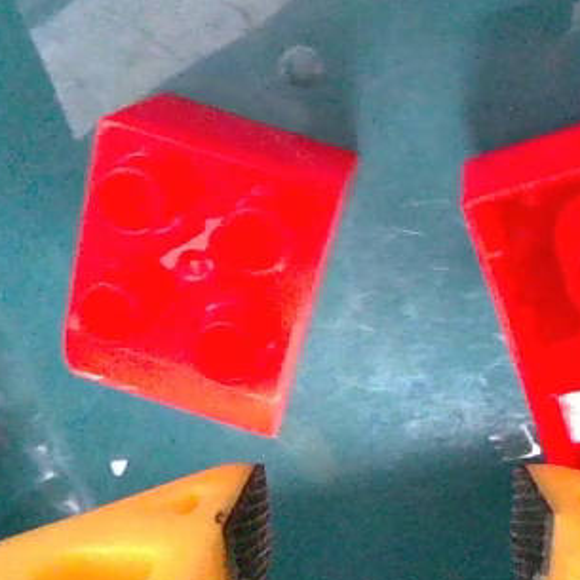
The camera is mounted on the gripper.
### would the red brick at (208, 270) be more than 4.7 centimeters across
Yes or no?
No

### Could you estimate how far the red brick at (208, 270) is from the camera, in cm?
Around 9.5 centimeters.

